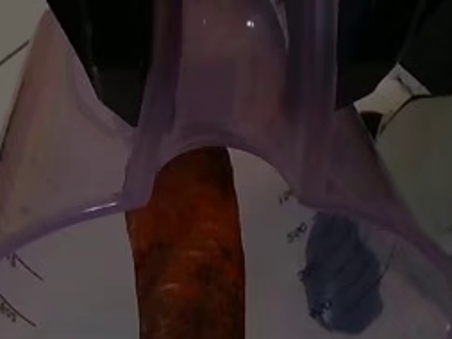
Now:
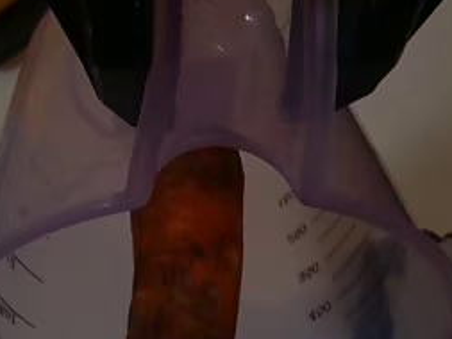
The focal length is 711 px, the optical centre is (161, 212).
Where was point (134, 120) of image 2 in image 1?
on the gripper
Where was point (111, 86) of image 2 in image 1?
on the gripper
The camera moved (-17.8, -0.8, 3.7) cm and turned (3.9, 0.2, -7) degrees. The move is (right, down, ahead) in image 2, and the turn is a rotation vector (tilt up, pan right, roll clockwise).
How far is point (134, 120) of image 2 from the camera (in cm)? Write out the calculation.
Match in image 1: it moves with the camera, so can't triangulate
Estimated depth: about 9.1 cm
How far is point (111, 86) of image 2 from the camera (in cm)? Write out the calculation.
Match in image 1: it moves with the camera, so can't triangulate
Estimated depth: about 8.6 cm
